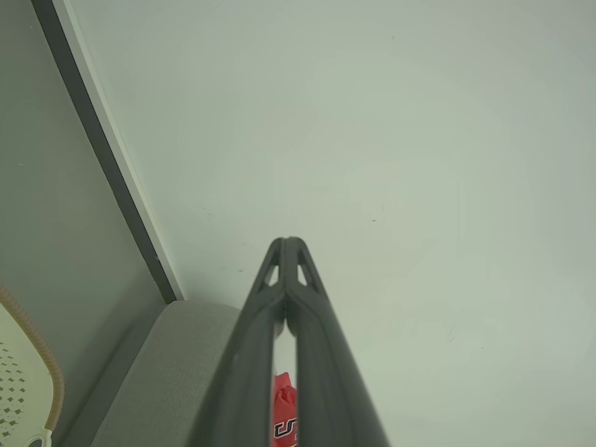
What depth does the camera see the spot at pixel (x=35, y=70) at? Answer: Somewhere near 19.7 inches.
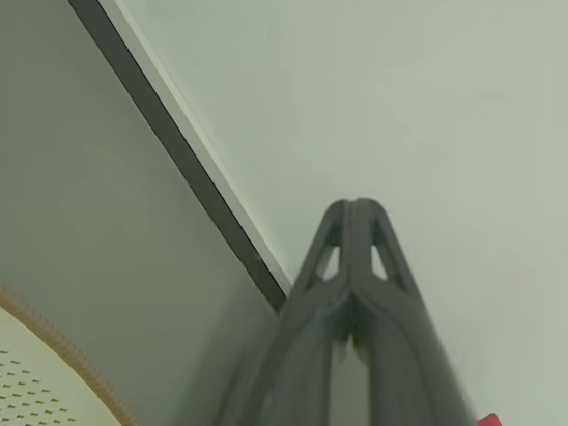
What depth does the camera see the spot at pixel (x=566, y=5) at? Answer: Somewhere near 20.3 inches.
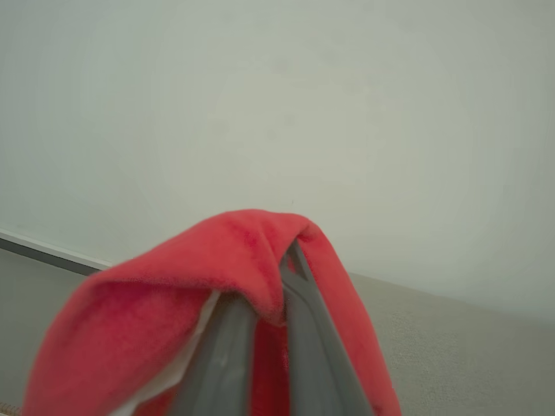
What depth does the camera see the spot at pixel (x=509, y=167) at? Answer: Somewhere near 20.4 inches.
